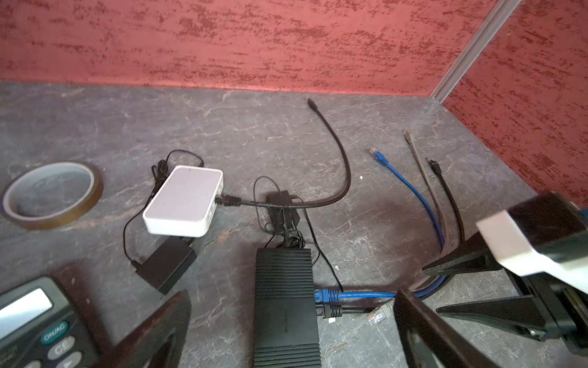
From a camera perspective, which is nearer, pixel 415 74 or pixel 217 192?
pixel 217 192

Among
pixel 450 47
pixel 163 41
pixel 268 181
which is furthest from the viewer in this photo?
pixel 450 47

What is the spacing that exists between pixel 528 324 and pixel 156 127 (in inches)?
20.54

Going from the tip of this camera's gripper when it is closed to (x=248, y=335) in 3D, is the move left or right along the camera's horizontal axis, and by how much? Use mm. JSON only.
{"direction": "left", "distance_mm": 47}

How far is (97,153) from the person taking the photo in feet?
1.053

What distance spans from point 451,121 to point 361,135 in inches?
13.82

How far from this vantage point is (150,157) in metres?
0.337

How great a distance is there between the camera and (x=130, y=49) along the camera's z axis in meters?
0.411

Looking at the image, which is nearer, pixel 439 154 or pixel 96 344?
pixel 96 344

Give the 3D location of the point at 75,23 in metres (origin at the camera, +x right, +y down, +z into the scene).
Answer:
(-0.381, -0.261, 0.364)

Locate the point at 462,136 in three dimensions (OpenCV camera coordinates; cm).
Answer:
(48.4, -12.1, 58.5)

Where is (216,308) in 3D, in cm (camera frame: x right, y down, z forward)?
(-8.5, 13.3, 23.5)

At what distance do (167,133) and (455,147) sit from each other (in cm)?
67.7

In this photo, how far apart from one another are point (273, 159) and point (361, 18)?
0.389 metres

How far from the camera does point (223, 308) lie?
0.775ft

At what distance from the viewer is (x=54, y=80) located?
0.412 metres

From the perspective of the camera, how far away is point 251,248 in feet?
0.928

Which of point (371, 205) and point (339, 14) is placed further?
point (339, 14)

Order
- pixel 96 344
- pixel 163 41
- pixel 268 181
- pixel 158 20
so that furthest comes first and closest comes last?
pixel 163 41 > pixel 158 20 > pixel 268 181 > pixel 96 344

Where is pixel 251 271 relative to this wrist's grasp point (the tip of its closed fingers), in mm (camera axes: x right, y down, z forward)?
(-51, 56, 171)

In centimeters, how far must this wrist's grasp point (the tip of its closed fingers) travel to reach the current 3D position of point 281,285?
14.7

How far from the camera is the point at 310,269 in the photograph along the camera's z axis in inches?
9.68

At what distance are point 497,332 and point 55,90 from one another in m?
0.804

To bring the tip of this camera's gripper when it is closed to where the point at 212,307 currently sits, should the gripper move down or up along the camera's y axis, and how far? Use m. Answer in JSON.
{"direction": "down", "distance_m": 0.081}

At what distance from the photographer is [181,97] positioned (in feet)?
1.445

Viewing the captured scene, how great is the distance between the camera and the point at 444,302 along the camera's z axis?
0.959 ft

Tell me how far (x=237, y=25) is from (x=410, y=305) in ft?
1.696
